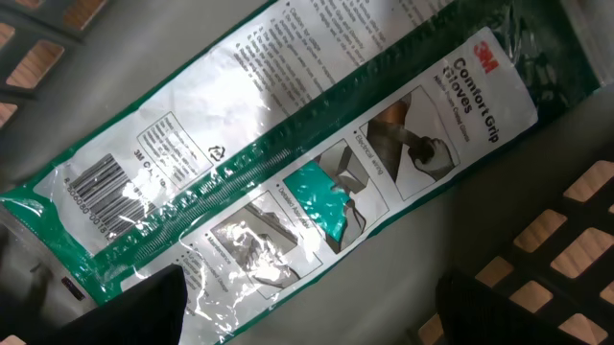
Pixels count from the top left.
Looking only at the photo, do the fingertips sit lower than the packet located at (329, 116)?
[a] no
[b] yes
b

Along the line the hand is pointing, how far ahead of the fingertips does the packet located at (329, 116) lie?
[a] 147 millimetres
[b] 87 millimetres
b

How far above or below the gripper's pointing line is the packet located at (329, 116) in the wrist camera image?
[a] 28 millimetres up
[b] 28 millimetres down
a

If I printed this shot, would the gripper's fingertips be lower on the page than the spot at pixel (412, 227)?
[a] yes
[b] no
a

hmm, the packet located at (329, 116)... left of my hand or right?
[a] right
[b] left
a

